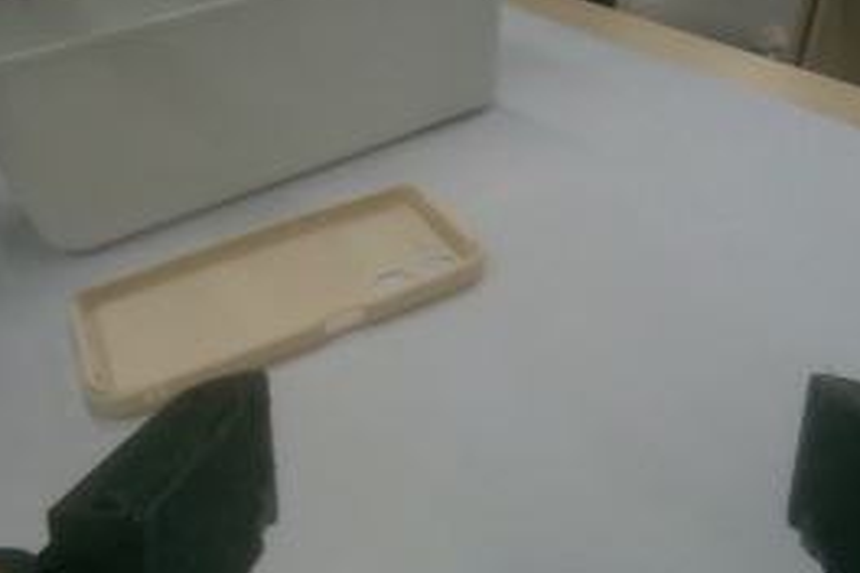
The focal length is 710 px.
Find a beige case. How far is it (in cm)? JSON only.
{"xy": [268, 294], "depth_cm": 30.7}
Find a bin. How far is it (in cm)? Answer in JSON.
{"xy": [219, 86], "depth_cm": 32.6}
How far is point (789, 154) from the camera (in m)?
0.371
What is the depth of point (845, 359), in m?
0.260
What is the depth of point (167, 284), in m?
0.317
